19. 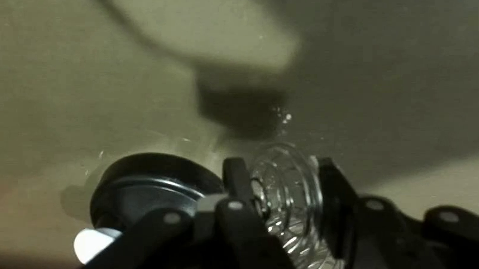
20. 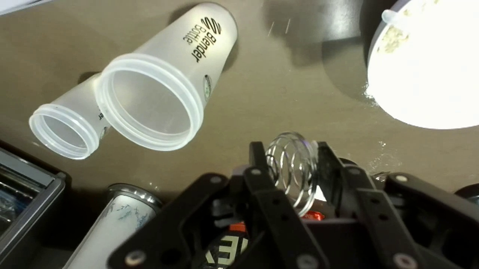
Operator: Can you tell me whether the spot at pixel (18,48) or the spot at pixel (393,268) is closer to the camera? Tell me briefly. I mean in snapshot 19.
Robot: The spot at pixel (393,268), it seems.
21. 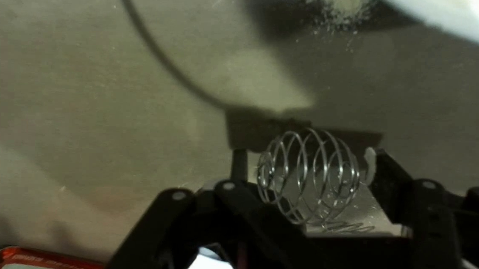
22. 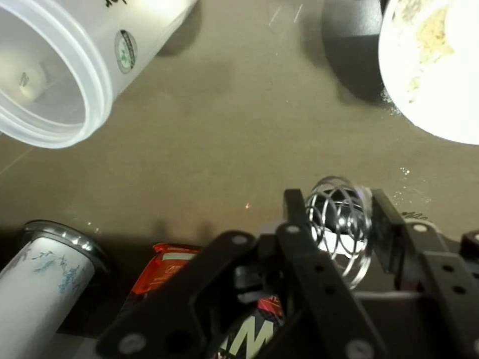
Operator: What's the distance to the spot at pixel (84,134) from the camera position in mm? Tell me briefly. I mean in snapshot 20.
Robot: Its depth is about 382 mm.
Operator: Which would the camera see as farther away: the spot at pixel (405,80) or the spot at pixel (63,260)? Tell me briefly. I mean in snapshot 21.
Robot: Farther: the spot at pixel (63,260)
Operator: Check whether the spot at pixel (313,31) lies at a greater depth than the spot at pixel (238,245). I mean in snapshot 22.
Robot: Yep
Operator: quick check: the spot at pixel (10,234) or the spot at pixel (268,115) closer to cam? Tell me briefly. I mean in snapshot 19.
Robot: The spot at pixel (268,115) is closer to the camera.
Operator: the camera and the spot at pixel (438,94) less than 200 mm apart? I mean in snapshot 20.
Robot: Nope
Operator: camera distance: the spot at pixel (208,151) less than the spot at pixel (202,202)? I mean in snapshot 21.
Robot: Nope
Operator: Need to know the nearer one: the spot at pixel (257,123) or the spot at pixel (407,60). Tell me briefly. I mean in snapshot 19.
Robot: The nearer one is the spot at pixel (407,60).
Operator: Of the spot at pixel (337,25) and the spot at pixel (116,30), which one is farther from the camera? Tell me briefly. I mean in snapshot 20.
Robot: The spot at pixel (116,30) lies farther out.
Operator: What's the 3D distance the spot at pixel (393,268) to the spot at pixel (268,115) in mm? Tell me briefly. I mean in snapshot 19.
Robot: Close to 142 mm.
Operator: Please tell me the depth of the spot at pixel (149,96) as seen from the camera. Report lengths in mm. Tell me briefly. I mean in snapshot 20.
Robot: 292 mm from the camera.
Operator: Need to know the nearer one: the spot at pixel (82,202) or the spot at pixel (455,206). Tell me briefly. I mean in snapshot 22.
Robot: The spot at pixel (455,206) is nearer the lens.
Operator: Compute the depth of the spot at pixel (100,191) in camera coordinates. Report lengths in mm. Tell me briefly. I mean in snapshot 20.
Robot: It's roughly 774 mm from the lens.
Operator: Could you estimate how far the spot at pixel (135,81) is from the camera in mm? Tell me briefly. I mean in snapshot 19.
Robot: Its depth is about 228 mm.
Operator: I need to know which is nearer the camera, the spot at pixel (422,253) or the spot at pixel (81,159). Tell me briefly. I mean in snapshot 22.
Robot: The spot at pixel (422,253) is closer to the camera.
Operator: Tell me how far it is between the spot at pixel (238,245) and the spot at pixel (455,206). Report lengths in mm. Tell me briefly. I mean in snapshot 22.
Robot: Close to 381 mm.
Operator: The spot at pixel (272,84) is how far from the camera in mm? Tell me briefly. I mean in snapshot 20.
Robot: It's roughly 402 mm from the lens.
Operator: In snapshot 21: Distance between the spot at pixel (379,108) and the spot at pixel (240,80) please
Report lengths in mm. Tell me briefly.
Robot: Somewhere around 77 mm.
